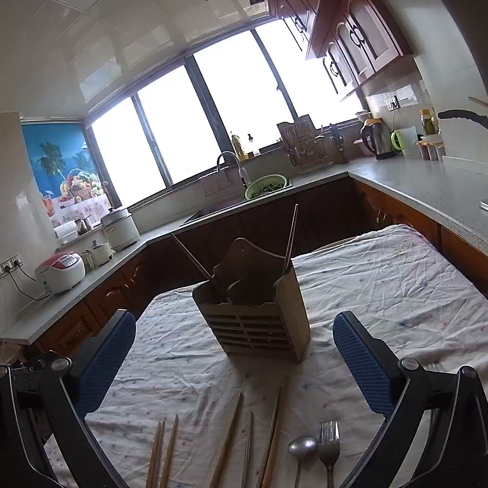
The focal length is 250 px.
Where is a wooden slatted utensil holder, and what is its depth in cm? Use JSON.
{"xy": [262, 318], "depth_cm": 32.8}
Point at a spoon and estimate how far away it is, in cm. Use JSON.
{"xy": [304, 445], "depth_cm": 19.8}
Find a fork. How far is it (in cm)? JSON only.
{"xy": [328, 436], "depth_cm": 19.6}
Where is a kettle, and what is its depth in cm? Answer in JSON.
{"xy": [375, 136], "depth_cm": 122.8}
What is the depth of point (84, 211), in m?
2.06
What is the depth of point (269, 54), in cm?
175.1
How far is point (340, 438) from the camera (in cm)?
18.8
